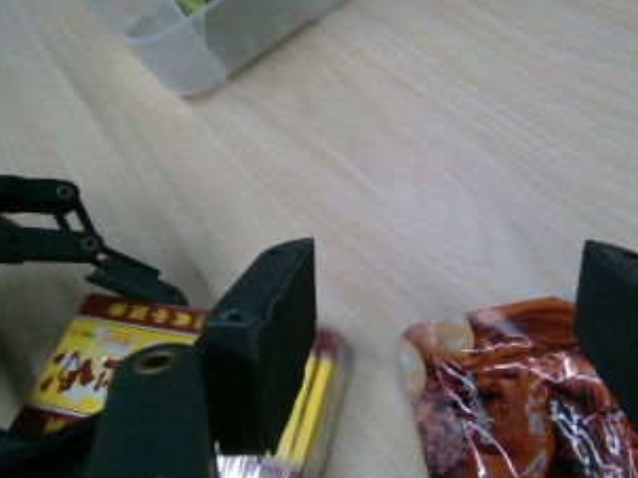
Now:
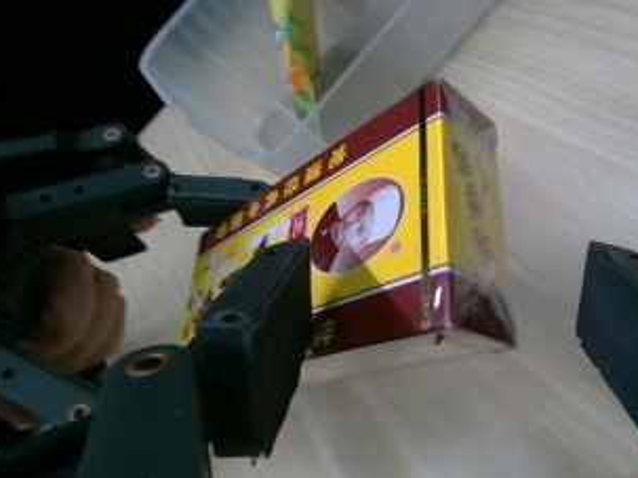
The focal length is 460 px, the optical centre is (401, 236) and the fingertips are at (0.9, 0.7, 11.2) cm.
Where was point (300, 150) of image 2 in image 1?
[179, 46]
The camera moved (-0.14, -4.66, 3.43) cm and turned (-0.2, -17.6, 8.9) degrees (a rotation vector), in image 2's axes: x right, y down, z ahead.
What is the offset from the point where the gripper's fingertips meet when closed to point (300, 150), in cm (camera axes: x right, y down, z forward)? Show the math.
Same point in image 1: (179, 46)
Lens distortion: small
Without the rotation = (179, 46) rotated by (0.2, 17.6, -8.9) degrees = (311, 86)
Shift in y = 86 - 150 = -64 px
Pixels from centre = 86 - 236 = -150 px
Depth = (focal length * move down - pixels from centre * move ahead) / shift = (460 * (-4.66) - (-150) * 3.43) / (-64) = (-2143.6 - (-514.5)) / (-64) = -1629.1 / (-64) = 25.5 cm
Right of the camera = (x - centre x) * depth / focal length = (300 - 401) * 25.5 / 460 = -5.6 cm
Down from the camera = (y - centre y) * depth / focal length = (150 - 236) * 25.5 / 460 = -4.8 cm
From the fingertips = (right, down, depth) - fingertips = (-5.6, -4.8, 25.5) - (0.9, 0.7, 11.2) = (-6.5, -5.5, 14.3) cm
Is that point where the fingertips would close? no
